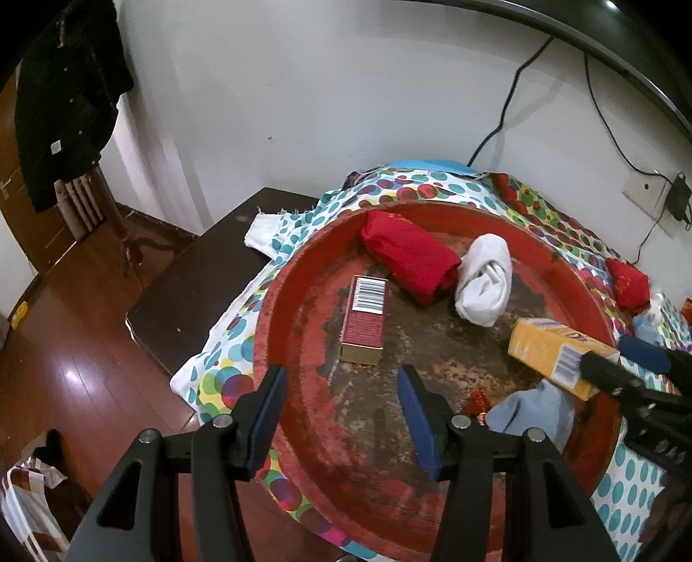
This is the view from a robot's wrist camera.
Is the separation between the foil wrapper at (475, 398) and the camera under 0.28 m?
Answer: Yes
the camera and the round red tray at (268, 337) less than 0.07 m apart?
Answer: No
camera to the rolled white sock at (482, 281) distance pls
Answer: Approximately 0.180 m
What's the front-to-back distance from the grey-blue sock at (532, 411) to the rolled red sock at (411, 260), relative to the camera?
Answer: Approximately 0.083 m
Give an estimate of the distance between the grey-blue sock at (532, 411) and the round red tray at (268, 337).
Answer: Approximately 0.177 m
